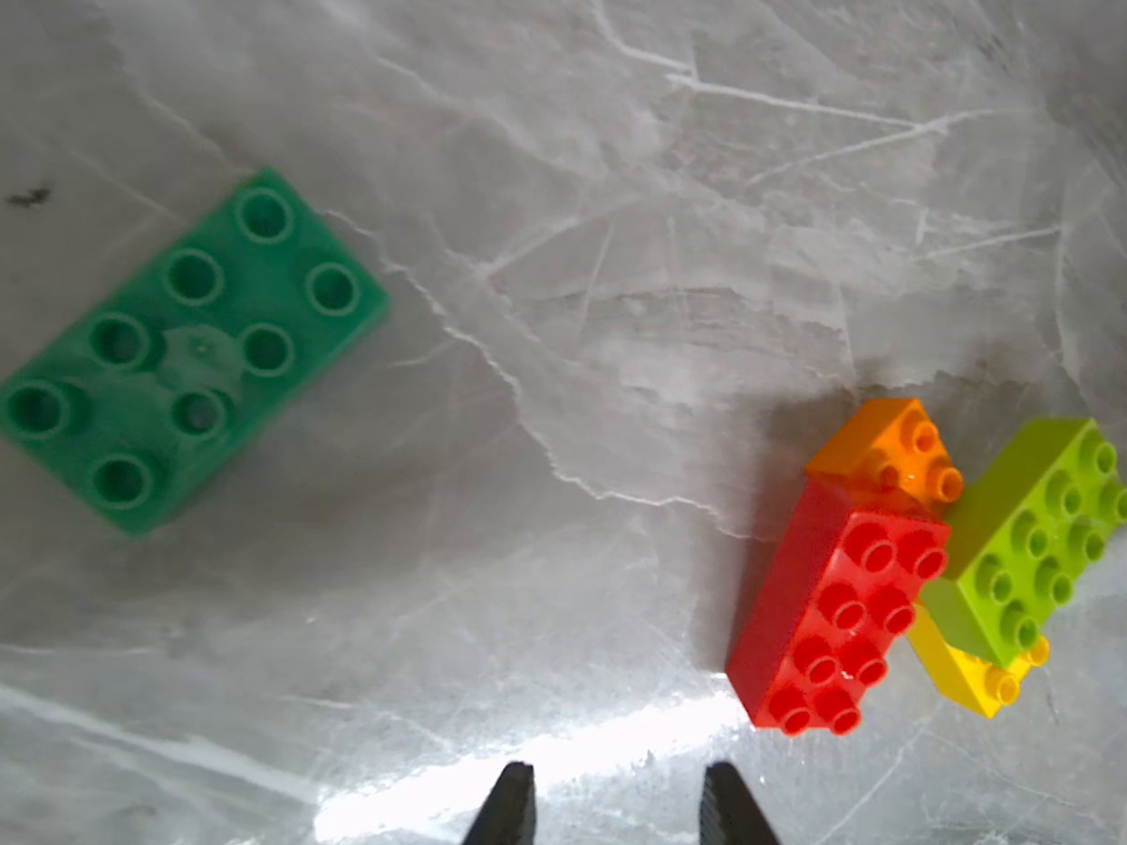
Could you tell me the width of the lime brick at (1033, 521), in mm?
39

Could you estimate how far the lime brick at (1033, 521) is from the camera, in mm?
164

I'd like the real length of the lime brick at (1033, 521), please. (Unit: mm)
68

